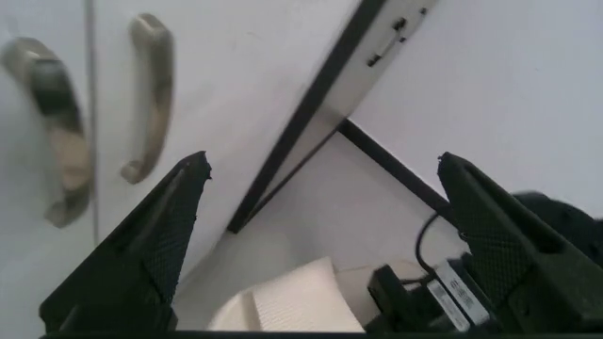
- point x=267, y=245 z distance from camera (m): 0.842
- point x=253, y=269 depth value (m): 0.786
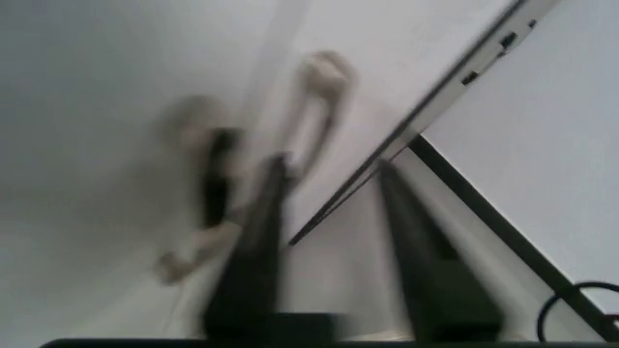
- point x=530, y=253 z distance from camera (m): 0.852
